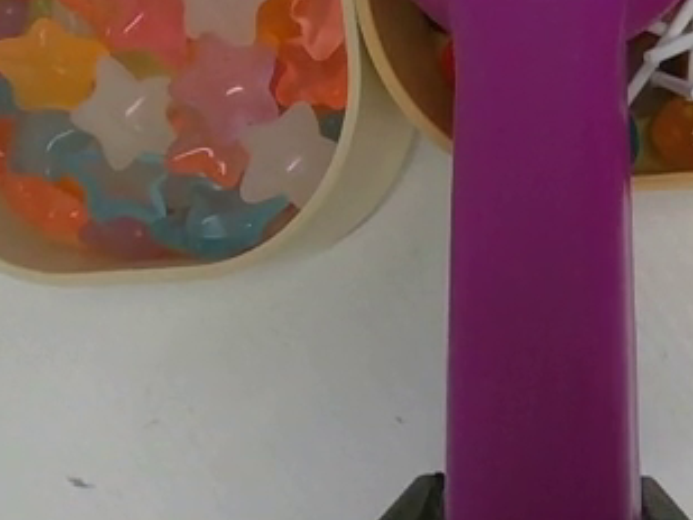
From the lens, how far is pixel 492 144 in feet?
0.414

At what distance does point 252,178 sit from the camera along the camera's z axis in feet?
0.656

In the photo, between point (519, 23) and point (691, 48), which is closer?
point (519, 23)

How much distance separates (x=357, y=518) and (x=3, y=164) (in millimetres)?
109

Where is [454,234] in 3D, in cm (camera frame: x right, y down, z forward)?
(1.4, -0.3, 12.3)

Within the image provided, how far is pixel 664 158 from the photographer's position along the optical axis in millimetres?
180

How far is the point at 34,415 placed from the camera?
268mm

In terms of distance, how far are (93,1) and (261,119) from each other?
0.043m

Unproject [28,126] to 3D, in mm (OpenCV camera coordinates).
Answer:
(-63, -26, 223)

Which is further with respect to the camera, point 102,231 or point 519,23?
point 102,231

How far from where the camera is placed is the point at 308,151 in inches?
7.73

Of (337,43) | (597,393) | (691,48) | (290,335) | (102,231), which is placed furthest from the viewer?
(290,335)

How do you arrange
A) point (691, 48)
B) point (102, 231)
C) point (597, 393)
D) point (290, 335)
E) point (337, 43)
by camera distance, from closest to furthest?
point (597, 393), point (691, 48), point (337, 43), point (102, 231), point (290, 335)

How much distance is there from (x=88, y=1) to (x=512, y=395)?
140 mm

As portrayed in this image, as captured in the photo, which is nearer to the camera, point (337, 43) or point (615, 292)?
point (615, 292)

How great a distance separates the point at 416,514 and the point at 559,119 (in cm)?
5.4

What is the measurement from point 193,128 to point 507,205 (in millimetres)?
99

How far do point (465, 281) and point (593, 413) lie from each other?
0.075 feet

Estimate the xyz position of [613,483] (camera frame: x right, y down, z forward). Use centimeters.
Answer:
(3.0, 2.5, 10.4)

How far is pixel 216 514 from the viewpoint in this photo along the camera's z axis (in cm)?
25.1

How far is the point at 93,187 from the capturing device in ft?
0.712

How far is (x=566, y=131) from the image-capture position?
0.125 metres

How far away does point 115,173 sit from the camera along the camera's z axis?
21.4 cm
